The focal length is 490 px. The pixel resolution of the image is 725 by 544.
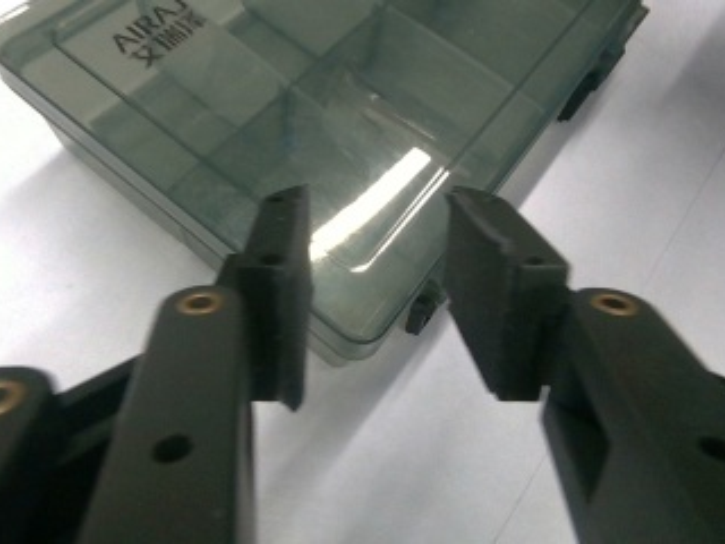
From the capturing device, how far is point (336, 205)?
0.129m

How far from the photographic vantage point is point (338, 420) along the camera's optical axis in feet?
0.495

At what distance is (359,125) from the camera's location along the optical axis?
0.142m

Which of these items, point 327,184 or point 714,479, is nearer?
point 714,479

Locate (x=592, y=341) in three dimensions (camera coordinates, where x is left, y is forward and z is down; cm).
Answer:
(-3.2, 7.0, 1.0)

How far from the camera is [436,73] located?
0.508 feet

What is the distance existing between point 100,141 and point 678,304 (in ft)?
0.664

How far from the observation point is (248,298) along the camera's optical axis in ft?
0.265

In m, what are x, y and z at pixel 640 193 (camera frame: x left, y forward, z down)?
(-0.114, 0.205, -0.032)

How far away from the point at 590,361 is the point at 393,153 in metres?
0.086

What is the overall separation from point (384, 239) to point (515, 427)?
80mm

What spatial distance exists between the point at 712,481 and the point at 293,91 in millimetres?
131

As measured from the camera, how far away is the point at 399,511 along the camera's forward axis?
144 mm

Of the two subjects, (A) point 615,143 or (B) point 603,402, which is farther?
(A) point 615,143

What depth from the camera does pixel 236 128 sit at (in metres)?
0.134

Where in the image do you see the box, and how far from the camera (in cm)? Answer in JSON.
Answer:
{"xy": [320, 103], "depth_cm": 14.3}

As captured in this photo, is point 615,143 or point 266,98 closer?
point 266,98

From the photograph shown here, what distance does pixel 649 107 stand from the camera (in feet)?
0.738
